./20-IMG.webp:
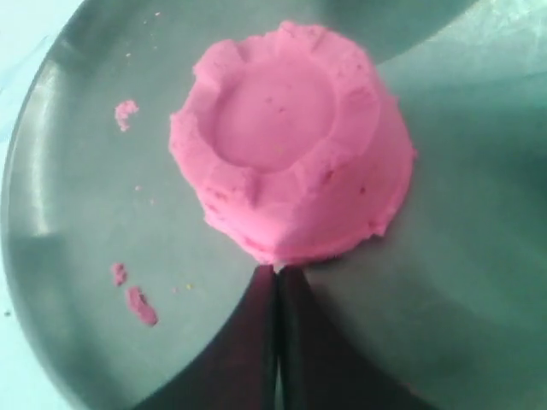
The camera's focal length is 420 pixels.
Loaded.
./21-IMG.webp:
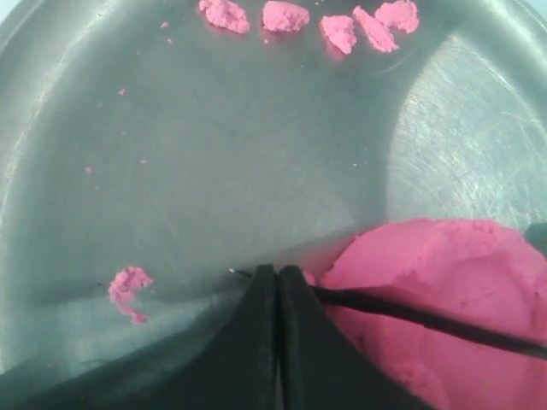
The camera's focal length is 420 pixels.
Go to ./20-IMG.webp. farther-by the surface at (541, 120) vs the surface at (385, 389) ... 0.05 meters
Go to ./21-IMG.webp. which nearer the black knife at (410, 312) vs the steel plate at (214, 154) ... the black knife
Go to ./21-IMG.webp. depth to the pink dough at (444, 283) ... 0.11 meters
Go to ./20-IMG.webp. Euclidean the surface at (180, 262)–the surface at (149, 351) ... 0.03 meters
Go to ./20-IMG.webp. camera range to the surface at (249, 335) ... 0.08 meters
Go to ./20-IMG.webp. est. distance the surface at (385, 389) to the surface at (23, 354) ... 0.14 meters
